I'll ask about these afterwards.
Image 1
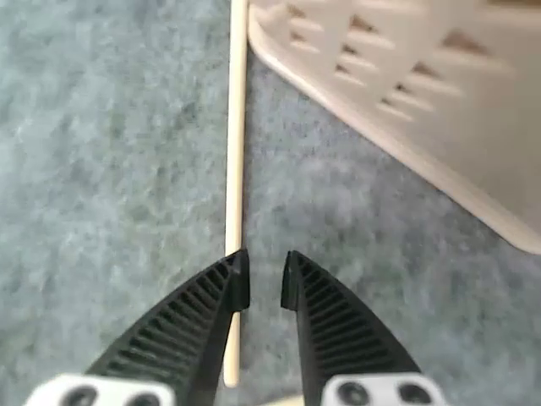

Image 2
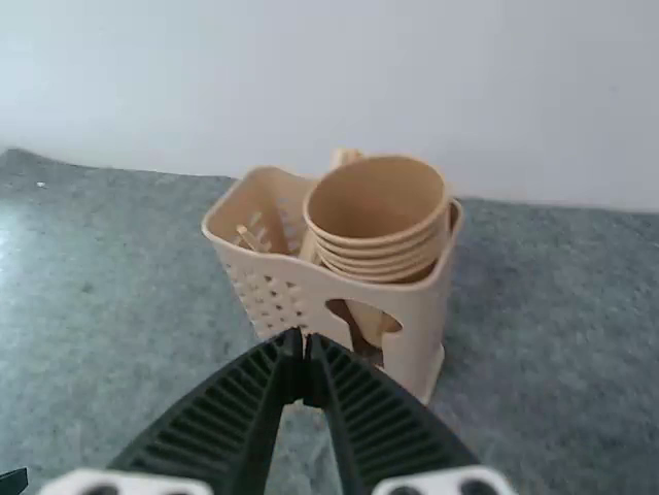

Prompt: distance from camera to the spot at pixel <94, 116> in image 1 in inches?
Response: ~5.8 inches.

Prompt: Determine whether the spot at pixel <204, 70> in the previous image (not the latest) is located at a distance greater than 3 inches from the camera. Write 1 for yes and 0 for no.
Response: 1

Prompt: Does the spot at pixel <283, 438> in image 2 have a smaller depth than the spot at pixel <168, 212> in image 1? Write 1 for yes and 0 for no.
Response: 0

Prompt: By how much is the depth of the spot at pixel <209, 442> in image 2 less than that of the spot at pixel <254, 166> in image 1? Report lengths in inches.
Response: 2.4 inches.

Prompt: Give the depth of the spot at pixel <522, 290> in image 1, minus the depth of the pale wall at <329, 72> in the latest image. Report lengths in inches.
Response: -11.8 inches.

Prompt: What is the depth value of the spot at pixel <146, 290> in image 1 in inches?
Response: ~5.9 inches.

